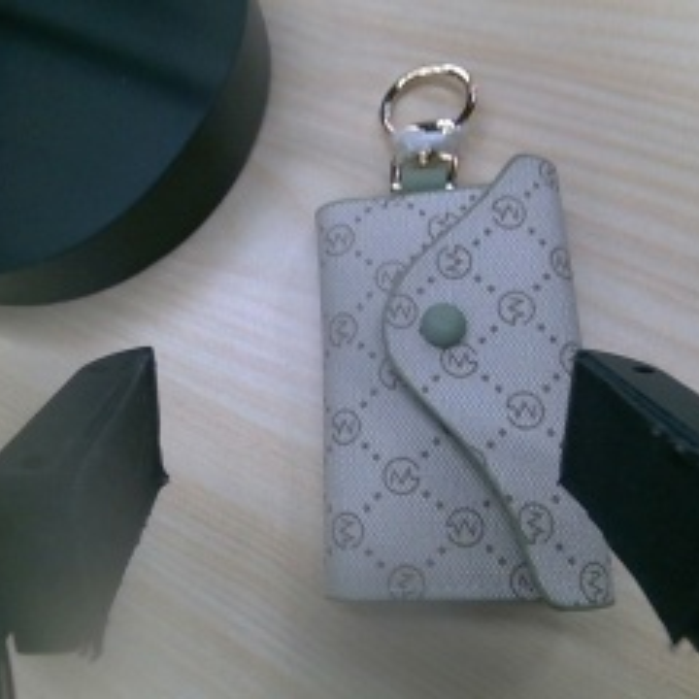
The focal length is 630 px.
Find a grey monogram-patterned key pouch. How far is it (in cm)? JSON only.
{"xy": [455, 525], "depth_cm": 14.1}
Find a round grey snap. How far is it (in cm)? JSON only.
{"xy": [444, 321], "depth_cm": 14.3}
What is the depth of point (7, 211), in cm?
20.5
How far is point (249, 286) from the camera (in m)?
0.185
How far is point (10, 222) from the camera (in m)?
0.204
